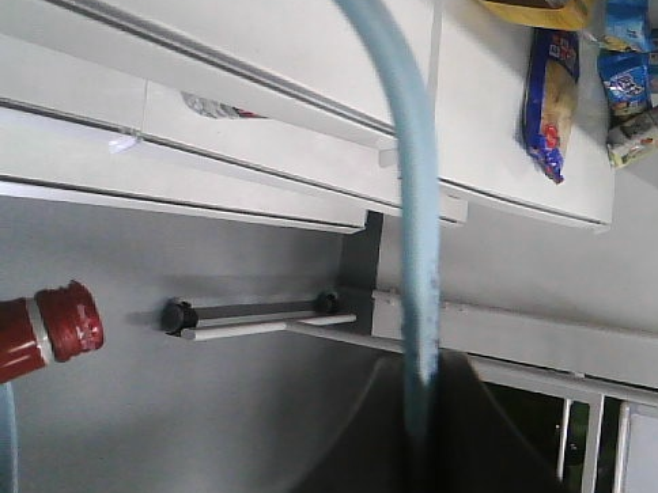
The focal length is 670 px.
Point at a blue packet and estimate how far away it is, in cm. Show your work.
Pixel: (623, 72)
Edge pixels: (605, 88), (649, 85)
Apparent size = √((649 - 605)² + (88 - 85)²) = 44 px
Physical size ≈ 7.4 cm
Depth = focal length · physical size / apparent size = 670 · 7.4 / 44 = 112.7 cm
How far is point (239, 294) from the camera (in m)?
1.433
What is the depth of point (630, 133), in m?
1.202
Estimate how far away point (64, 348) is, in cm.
26.1
